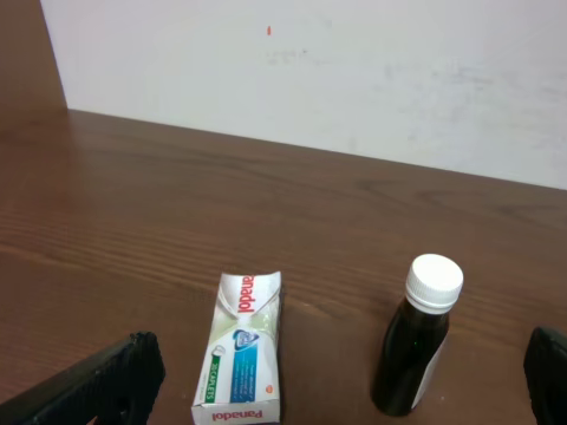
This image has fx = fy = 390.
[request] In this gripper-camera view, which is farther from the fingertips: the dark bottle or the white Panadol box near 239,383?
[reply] The white Panadol box
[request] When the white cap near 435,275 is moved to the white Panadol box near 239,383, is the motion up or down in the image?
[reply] Down
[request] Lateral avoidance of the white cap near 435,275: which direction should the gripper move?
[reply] Left
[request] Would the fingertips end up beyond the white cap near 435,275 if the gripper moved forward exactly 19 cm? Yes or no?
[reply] Yes
